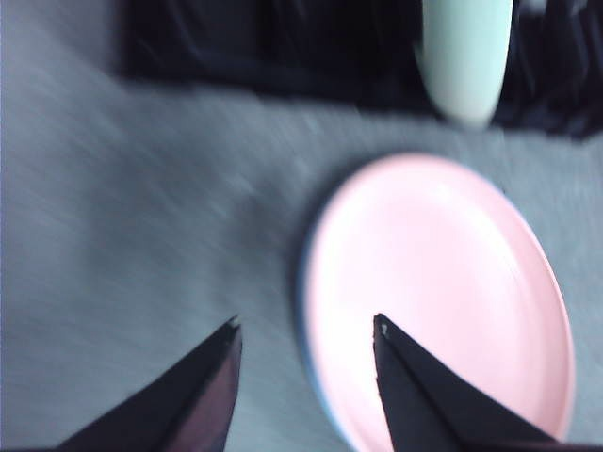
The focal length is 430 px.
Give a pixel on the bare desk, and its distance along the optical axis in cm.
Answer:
(131, 236), 22.5 cm

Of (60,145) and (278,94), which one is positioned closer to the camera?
(60,145)

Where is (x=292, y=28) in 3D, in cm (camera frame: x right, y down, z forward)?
(-0.9, -11.5, 24.9)

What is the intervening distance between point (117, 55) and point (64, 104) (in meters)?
0.04

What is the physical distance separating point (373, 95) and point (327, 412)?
20.2cm

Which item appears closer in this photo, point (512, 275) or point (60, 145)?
point (60, 145)

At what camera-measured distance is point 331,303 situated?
255 mm

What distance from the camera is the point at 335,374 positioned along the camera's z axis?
0.789 ft

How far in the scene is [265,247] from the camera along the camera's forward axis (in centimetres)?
25.5

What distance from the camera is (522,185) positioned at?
1.179ft

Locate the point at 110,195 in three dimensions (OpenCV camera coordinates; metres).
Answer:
(-0.104, -0.016, 0.225)

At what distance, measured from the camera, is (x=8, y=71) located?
217mm

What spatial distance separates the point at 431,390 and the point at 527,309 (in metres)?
0.27

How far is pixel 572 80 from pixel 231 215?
0.26 m

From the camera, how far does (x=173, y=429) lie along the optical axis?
0.07 metres

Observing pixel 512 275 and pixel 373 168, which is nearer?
pixel 373 168

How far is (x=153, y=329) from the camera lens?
8.64 inches

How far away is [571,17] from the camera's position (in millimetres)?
310
